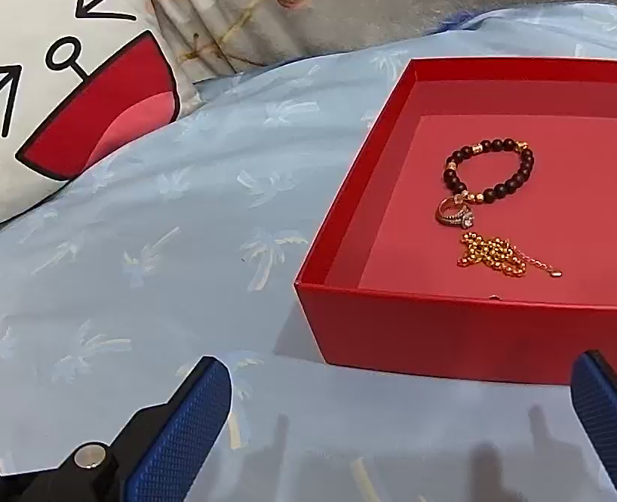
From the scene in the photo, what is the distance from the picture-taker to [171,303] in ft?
0.824

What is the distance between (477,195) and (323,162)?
125 millimetres

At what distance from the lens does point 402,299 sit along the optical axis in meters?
0.151

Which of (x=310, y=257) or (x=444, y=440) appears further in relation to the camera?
(x=310, y=257)

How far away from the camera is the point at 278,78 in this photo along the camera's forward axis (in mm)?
458

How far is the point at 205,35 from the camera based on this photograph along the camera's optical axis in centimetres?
52.5

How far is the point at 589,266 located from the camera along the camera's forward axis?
0.196m

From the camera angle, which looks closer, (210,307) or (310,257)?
(310,257)

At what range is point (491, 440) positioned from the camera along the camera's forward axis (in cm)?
14.8

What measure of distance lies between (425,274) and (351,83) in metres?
0.247

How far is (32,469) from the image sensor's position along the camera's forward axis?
175 mm

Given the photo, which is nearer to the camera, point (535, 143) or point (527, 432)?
point (527, 432)

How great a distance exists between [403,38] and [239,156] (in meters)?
0.231

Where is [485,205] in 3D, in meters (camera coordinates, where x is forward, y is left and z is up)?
(0.251, -0.101, 0.026)

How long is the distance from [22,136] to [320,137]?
280 mm

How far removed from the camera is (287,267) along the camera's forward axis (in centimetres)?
25.5

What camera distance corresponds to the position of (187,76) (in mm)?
500

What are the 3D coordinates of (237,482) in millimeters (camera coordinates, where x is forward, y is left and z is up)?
(159, 30, -87)

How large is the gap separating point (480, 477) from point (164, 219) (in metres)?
0.269

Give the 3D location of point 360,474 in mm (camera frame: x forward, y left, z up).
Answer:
(151, -16, -80)

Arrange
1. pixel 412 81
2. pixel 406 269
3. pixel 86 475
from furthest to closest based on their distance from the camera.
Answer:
pixel 412 81 > pixel 406 269 > pixel 86 475

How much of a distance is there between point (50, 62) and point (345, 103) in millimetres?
289

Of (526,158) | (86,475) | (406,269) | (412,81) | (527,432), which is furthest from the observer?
(412,81)
